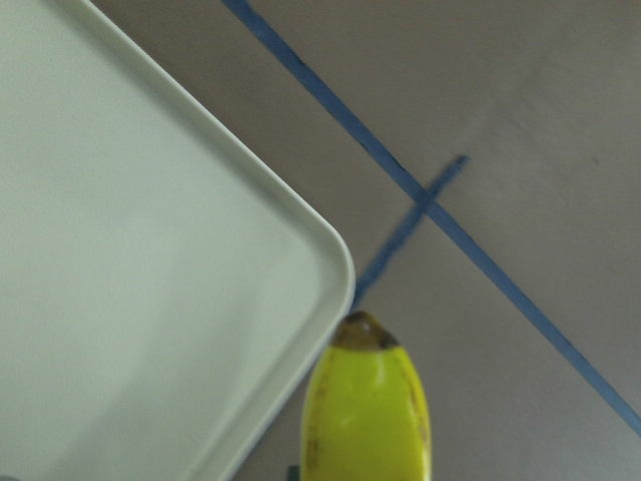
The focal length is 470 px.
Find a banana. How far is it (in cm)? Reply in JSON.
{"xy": [366, 416], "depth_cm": 11.0}
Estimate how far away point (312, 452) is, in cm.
11.8
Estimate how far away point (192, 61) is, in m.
0.23
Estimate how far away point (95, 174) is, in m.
0.22
